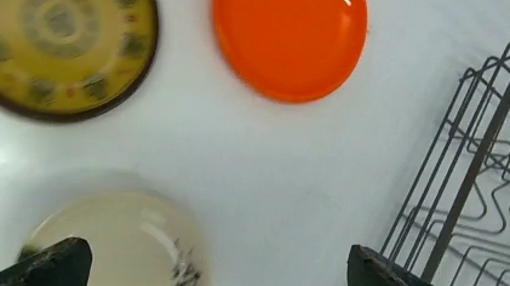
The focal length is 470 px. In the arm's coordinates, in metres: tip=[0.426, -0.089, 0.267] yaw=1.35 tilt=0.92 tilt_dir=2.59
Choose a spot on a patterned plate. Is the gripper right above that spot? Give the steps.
Patterned plate: at (50, 19)
Spot straight below the gripper: (111, 213)
Gap right in the image ≈ -0.046 m
Gap up in the image ≈ 0.141 m
Image right, in the arm's axes = (cos(yaw), sin(yaw)) = (cos(1.35), sin(1.35)) = (0.219, 0.976)
Image up, in the arm's axes = (-sin(yaw), cos(yaw)) = (-0.976, 0.219)
Move = gap right * image right + gap up * image up = -0.046 * (0.219, 0.976) + 0.141 * (-0.976, 0.219) = (-0.148, -0.014) m
New position = tip + move = (0.426, -0.089) + (-0.148, -0.014) = (0.278, -0.103) m
Distance to move = sqrt((-0.148)^2 + (-0.014)^2) = 0.149 m
Lined up (within 0.02 m)? 0.149 >= 0.02, so no
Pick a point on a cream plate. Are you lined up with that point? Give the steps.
Cream plate: at (150, 276)
Spot straight below the gripper: (111, 213)
Gap right in the image ≈ 0.032 m
Gap up in the image ≈ -0.052 m
Image right, in the arm's axes = (cos(yaw), sin(yaw)) = (cos(1.35), sin(1.35)) = (0.219, 0.976)
Image up, in the arm's axes = (-sin(yaw), cos(yaw)) = (-0.976, 0.219)
Move = gap right * image right + gap up * image up = 0.032 * (0.219, 0.976) + (-0.052) * (-0.976, 0.219) = (0.058, 0.020) m
New position = tip + move = (0.426, -0.089) + (0.058, 0.020) = (0.484, -0.069) m
Distance to move = sqrt(0.058^2 + 0.020^2) = 0.061 m
Lined up (within 0.02 m)? 0.061 >= 0.02, so no
